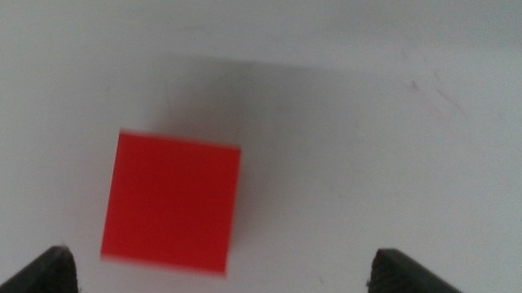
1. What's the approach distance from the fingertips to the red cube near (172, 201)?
2.8 inches
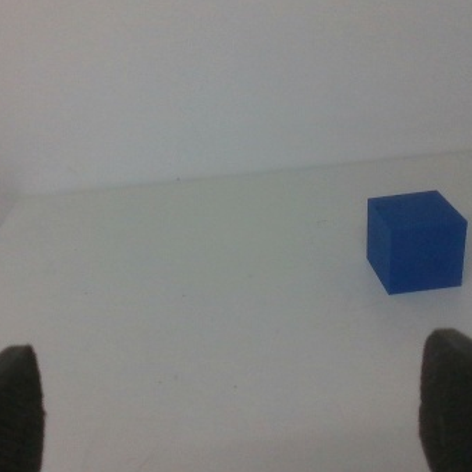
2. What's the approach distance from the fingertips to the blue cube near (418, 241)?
11.3 inches
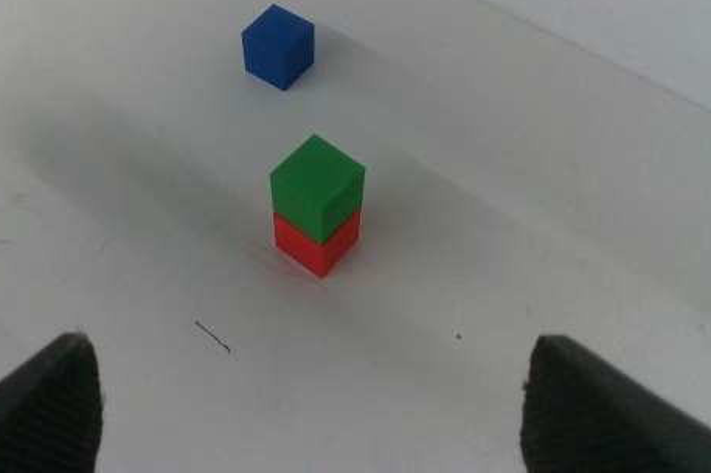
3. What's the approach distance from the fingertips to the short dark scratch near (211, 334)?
14.5 inches
